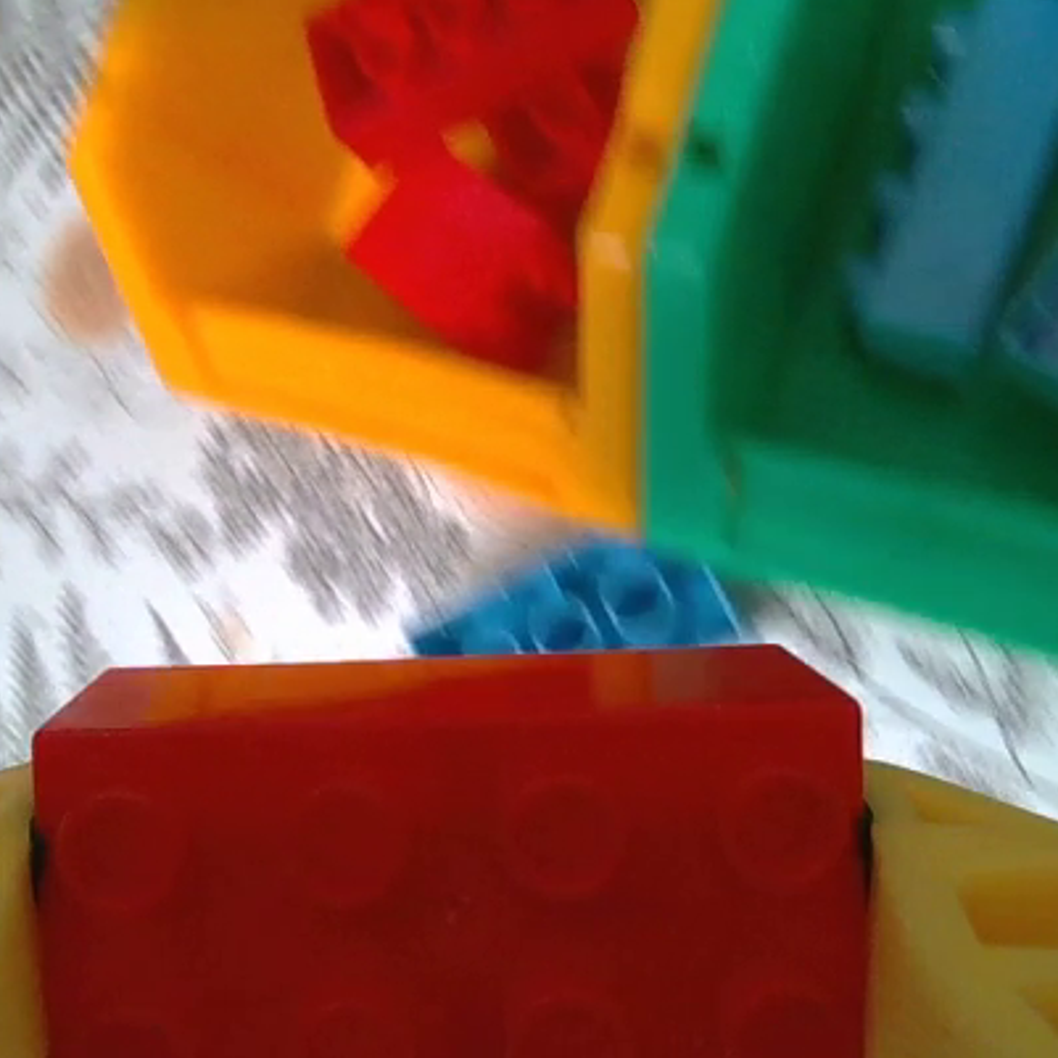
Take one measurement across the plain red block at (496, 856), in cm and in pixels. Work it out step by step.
True span ~ 5.8 cm
Opposite edges: (46, 856), (858, 856)
Span in pixels = 858 - 46 = 812 px
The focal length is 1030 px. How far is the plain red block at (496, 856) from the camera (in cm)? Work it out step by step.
Distance from the camera = focal length * true span / span in pixels = 1030 * 5.8 / 812 = 7.4 cm
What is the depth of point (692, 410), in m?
0.161
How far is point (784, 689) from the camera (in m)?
0.078
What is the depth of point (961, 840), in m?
0.074
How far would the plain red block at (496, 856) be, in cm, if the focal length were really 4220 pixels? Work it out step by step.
Distance from the camera = focal length * true span / span in pixels = 4220 * 5.8 / 812 = 30.1 cm
